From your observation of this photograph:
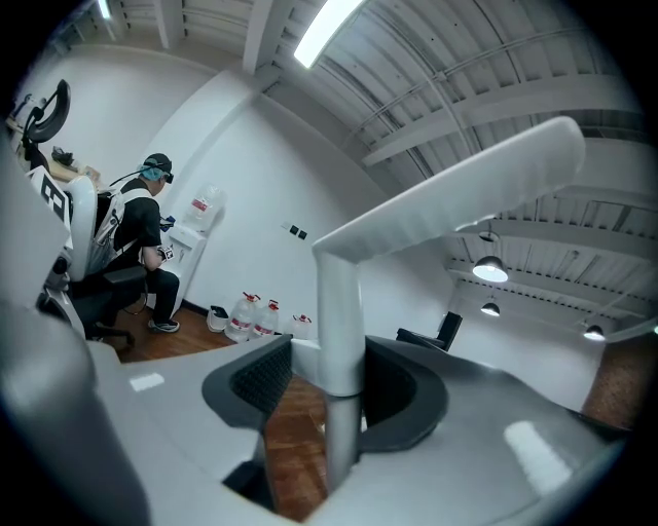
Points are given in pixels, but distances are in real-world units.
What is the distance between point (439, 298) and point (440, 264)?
1059 millimetres

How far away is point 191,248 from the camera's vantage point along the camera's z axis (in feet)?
3.83

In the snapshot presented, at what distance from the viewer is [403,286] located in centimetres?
283.4

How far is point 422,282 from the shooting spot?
10.206ft

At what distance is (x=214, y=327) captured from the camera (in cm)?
135.7

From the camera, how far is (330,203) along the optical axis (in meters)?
1.94

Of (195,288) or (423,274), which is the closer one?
(195,288)

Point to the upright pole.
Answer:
[337, 308]

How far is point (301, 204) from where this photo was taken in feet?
5.91

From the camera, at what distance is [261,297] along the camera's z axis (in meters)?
1.77

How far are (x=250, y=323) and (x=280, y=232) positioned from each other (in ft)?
3.51

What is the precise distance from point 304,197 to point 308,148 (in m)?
0.64

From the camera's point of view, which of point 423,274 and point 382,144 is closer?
point 382,144

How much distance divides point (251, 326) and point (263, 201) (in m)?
1.39

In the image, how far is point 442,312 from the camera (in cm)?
400.0

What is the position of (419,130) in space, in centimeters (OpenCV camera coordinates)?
(91.4, -124.3, 110.9)

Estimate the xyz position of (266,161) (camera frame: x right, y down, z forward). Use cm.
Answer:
(-66.8, -110.1, 152.7)

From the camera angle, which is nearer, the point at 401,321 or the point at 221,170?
the point at 221,170
